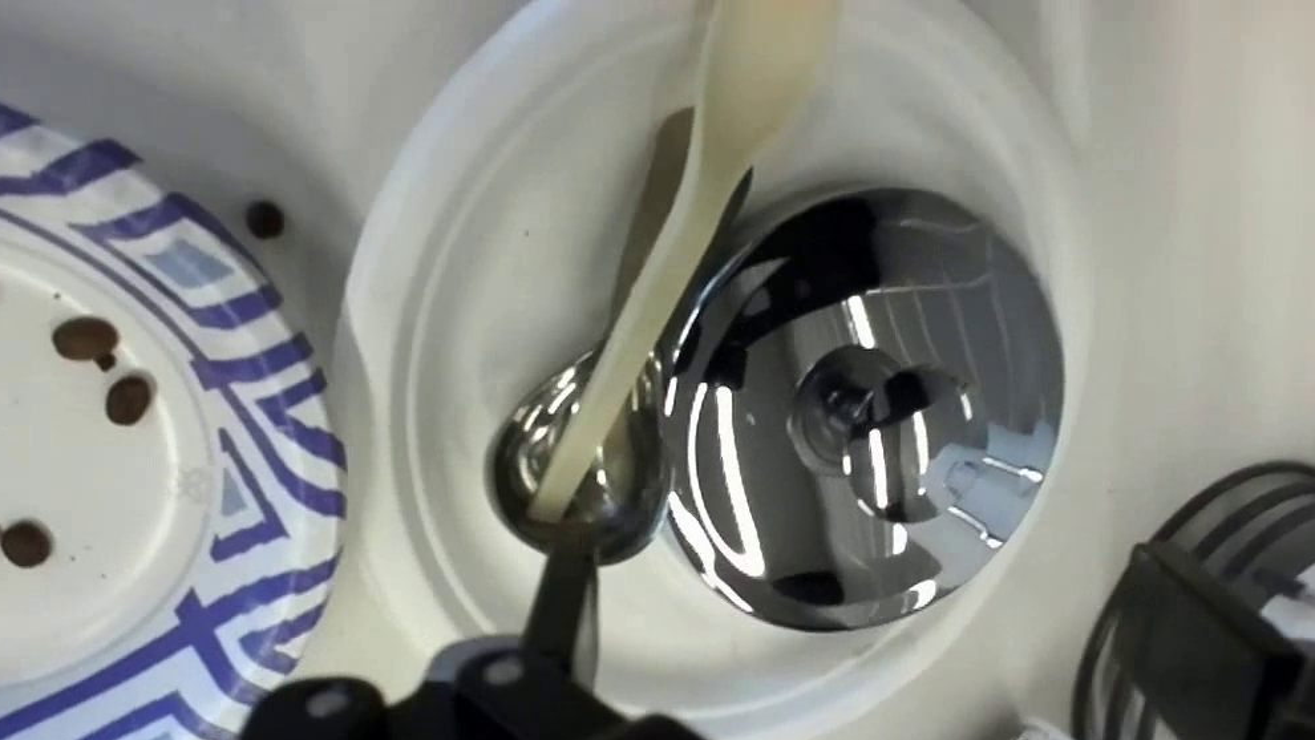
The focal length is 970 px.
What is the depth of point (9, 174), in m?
0.161
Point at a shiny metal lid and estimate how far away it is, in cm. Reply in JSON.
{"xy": [864, 387], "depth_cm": 26.0}
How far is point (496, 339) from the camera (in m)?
0.233
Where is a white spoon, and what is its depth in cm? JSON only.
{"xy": [757, 48], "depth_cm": 22.3}
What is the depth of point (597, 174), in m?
0.230
